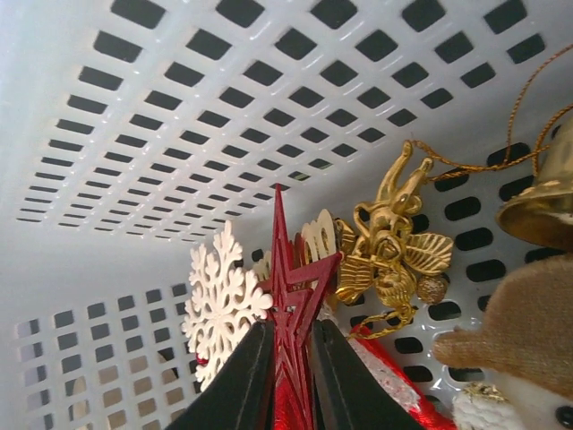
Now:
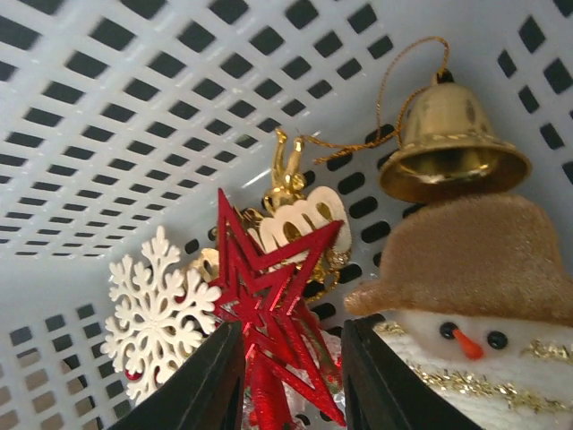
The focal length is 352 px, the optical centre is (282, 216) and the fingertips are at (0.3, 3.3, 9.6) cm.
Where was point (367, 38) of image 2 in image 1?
[508, 39]
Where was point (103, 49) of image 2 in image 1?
[200, 59]
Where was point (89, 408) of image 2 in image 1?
[173, 378]
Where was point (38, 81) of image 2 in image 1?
[141, 93]
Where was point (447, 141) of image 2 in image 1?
out of view
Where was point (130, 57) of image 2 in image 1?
[226, 67]
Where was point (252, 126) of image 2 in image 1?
[352, 136]
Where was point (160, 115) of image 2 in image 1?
[254, 122]
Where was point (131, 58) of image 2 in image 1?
[226, 68]
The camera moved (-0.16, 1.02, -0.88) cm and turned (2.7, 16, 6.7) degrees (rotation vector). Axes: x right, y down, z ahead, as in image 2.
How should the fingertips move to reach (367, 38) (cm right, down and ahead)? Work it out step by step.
In image 1: (508, 39)
Lens distortion: small
With the camera's turn undone = (508, 39) rotated by (-2.7, -16, -6.7) degrees = (367, 62)
Shift in y = 62 - 38 = 24 px
Pixels from centre = 62 - 216 = -154 px
Depth = (focal length × move down - pixels from centre × move ahead) / shift = (352 × 1.02 - (-154) × (-0.88)) / 24 = (359.04 - 135.52) / 24 = 223.52 / 24 = 9.3 cm
Right of the camera = (x - centre x) × depth / focal length = (367 - 282) × 9.3 / 352 = 2.2 cm
Down from the camera = (y - centre y) × depth / focal length = (38 - 216) × 9.3 / 352 = -4.7 cm
From the fingertips = (right, down, depth) - fingertips = (2.2, -4.7, 9.3) - (0.3, 3.3, 9.6) = (1.9, -8.0, -0.3) cm
Between the fingers? no
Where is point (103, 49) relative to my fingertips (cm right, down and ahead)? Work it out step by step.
In image 1: (200, 59)
Lens distortion: small
With the camera's turn undone = (200, 59) rotated by (-2.7, -16, -6.7) degrees = (69, 79)
Shift in x = 69 - 103 = -34 px
Pixels from centre = 69 - 282 = -213 px
Depth = (focal length × move right - pixels from centre × move ahead) / shift = (352 × (-0.16) - (-213) × (-0.88)) / (-34) = (-56.32 - 187.44) / (-34) = -243.76 / (-34) = 7.2 cm
Right of the camera = (x - centre x) × depth / focal length = (103 - 282) × 7.2 / 352 = -3.7 cm
Down from the camera = (y - centre y) × depth / focal length = (49 - 216) × 7.2 / 352 = -3.4 cm
From the fingertips = (right, down, depth) - fingertips = (-3.7, -3.4, 7.2) - (0.3, 3.3, 9.6) = (-4.0, -6.7, -2.4) cm
Between the fingers? no
